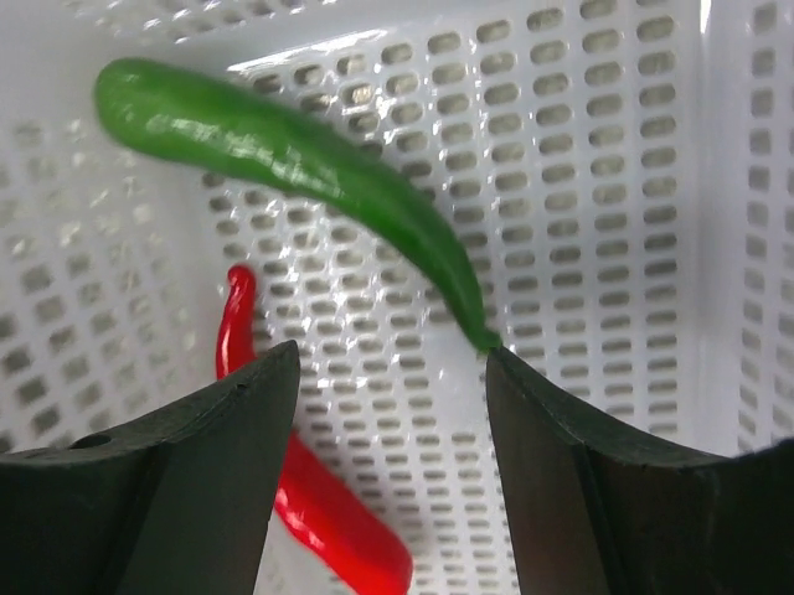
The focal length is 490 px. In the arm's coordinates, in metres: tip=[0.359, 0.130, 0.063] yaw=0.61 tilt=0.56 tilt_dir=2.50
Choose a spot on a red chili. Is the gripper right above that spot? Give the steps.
Red chili: pixel (318, 508)
Going straight down, the gripper lands at: (416, 304)
Gap right in the picture ≈ -0.037 m
Gap up in the picture ≈ -0.083 m
Picture right, in the arm's axes = (cos(yaw), sin(yaw)) = (cos(0.61), sin(0.61)) = (0.820, 0.573)
Picture up, in the arm's axes = (-sin(yaw), cos(yaw)) = (-0.573, 0.820)
Move = gap right × picture right + gap up × picture up = -0.037 × (0.820, 0.573) + (-0.083) × (-0.573, 0.820) = (0.017, -0.089) m
Goal = tip + move = (0.359, 0.130) + (0.017, -0.089) = (0.376, 0.041) m
Distance to move = √(0.017² + (-0.089)²) = 0.091 m
Lined up (within 0.02 m)? 0.091 ≥ 0.02, so no
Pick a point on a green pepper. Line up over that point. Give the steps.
Green pepper: pixel (175, 114)
Going straight down, the gripper lands at: (416, 304)
Gap right in the picture ≈ -0.069 m
Gap up in the picture ≈ 0.070 m
Picture right, in the arm's axes = (cos(yaw), sin(yaw)) = (cos(0.61), sin(0.61)) = (0.820, 0.573)
Picture up, in the arm's axes = (-sin(yaw), cos(yaw)) = (-0.573, 0.820)
Move = gap right × picture right + gap up × picture up = -0.069 × (0.820, 0.573) + 0.070 × (-0.573, 0.820) = (-0.097, 0.018) m
Goal = tip + move = (0.359, 0.130) + (-0.097, 0.018) = (0.262, 0.148) m
Distance to move = √((-0.097)² + 0.018²) = 0.099 m
Already lined up (within 0.02 m)? 0.099 ≥ 0.02, so no
